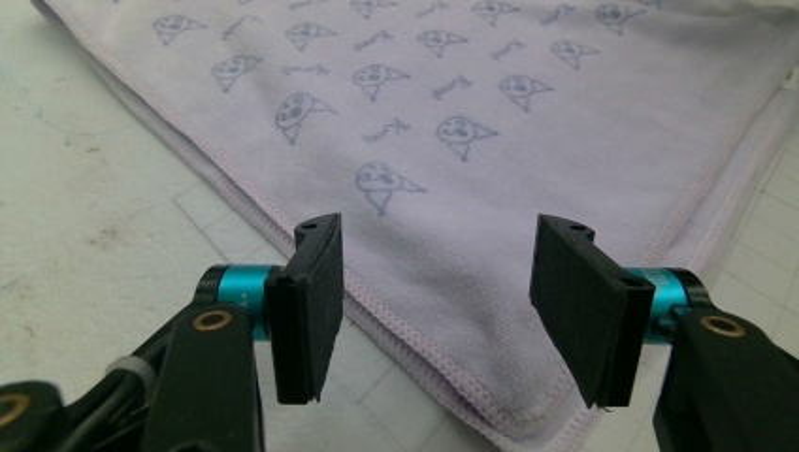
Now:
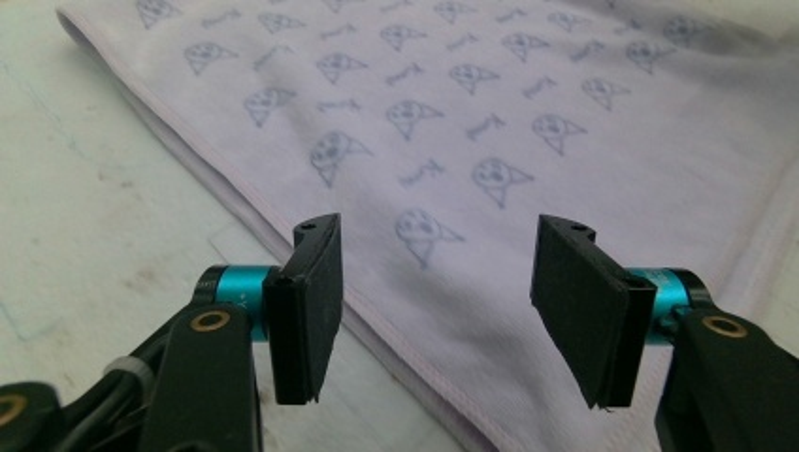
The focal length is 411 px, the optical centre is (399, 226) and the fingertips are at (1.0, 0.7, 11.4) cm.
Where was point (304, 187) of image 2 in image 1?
[268, 146]
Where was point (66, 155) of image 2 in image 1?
[33, 124]
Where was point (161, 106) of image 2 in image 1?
[127, 74]
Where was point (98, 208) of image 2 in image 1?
[64, 172]
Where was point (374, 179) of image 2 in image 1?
[336, 136]
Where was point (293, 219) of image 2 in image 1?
[255, 176]
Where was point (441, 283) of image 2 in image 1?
[399, 228]
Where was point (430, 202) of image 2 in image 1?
[392, 157]
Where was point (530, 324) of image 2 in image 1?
[485, 264]
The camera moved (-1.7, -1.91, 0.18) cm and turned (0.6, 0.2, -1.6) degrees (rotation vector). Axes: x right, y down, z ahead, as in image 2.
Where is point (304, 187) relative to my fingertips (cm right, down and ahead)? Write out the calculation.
Same point in image 1: (268, 146)
Lens distortion: small
Corrected for the turn = (268, 146) rotated by (-0.6, -0.2, 1.6) degrees = (269, 147)
Disparity in y = 147 - 187 = -40 px
Pixels from centre = 147 - 226 = -79 px
Depth = (focal length · move down - pixels from centre · move ahead) / disparity = (411 · (-1.91) - (-79) · 0.18) / (-40) = (-785.01 - (-14.22)) / (-40) = -770.79 / (-40) = 19.3 cm
Right of the camera = (x - centre x) · depth / focal length = (304 - 399) · 19.3 / 411 = -4.5 cm
Down from the camera = (y - centre y) · depth / focal length = (187 - 226) · 19.3 / 411 = -1.8 cm
From the fingertips = (right, down, depth) - fingertips = (-4.5, -1.8, 19.3) - (1.0, 0.7, 11.4) = (-5.5, -2.5, 7.9) cm
Between the fingers? no
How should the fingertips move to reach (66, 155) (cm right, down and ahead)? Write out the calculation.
Same point in image 1: (33, 124)
Lens distortion: small
Corrected for the turn = (33, 124) rotated by (-0.6, -0.2, 1.6) degrees = (34, 118)
Disparity in y = 118 - 155 = -37 px
Pixels from centre = 118 - 226 = -108 px
Depth = (focal length · move down - pixels from centre · move ahead) / disparity = (411 · (-1.91) - (-108) · 0.18) / (-37) = (-785.01 - (-19.44)) / (-37) = -765.57 / (-37) = 20.7 cm
Right of the camera ≈ -17.0 cm
Down from the camera ≈ -3.6 cm
From the fingertips = (right, down, depth) - fingertips = (-17.0, -3.6, 20.7) - (1.0, 0.7, 11.4) = (-18.0, -4.3, 9.3) cm
Between the fingers? no
